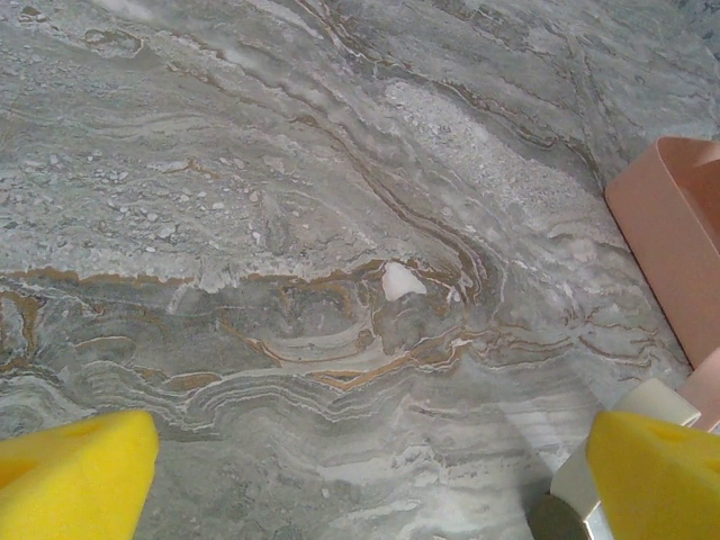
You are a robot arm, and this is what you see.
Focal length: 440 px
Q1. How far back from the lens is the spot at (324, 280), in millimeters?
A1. 180

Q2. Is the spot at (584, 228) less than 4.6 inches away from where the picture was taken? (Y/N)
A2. N

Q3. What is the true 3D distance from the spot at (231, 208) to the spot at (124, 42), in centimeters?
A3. 9.1

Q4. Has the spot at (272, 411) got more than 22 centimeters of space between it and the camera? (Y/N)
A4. N

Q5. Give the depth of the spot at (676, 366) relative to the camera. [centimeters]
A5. 25.1

